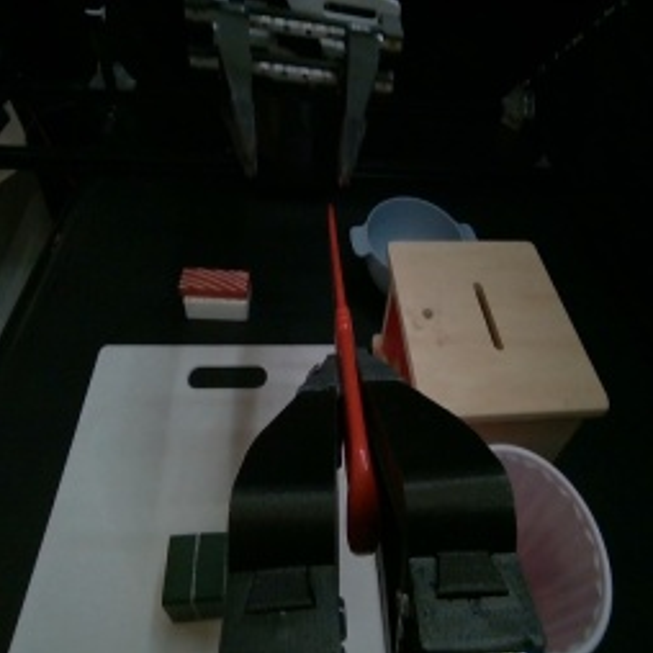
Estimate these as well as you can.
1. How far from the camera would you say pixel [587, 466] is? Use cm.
Looks like 40 cm.
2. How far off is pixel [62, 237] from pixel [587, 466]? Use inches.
Roughly 25 in in a straight line.
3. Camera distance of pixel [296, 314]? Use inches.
The depth is 18 in.
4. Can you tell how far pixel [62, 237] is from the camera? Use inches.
I'd estimate 20 in.
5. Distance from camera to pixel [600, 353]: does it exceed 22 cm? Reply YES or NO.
YES
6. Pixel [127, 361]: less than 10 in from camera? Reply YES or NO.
NO
